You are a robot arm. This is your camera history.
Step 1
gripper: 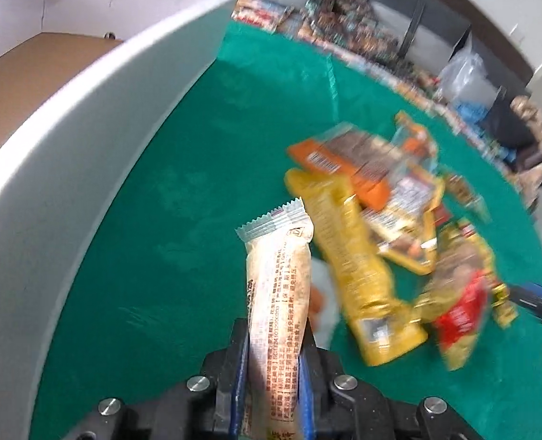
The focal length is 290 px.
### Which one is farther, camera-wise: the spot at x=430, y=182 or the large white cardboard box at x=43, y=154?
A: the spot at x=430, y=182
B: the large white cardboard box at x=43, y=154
A

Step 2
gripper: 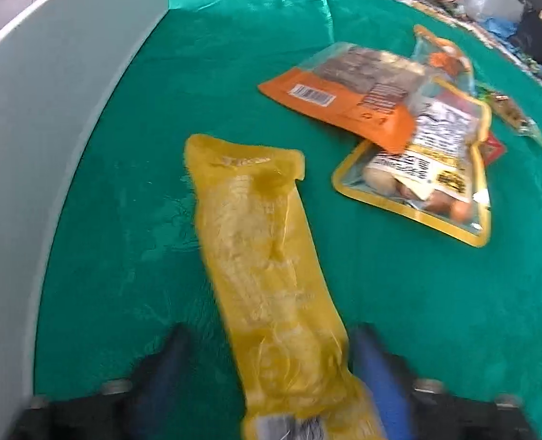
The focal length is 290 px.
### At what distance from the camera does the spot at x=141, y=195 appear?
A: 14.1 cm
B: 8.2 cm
A

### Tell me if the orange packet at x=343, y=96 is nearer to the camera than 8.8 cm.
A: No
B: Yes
A

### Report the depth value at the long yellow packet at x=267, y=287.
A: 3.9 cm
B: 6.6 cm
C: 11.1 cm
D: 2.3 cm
C

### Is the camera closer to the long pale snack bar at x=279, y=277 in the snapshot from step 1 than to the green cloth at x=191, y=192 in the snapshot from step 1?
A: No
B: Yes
B

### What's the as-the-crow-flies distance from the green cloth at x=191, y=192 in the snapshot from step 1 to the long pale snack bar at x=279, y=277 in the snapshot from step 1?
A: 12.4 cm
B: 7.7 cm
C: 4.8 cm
A

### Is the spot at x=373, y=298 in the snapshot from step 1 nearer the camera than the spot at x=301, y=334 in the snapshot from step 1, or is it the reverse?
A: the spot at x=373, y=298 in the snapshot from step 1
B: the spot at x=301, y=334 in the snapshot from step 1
B

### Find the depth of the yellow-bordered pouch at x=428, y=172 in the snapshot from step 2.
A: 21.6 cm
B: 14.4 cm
B

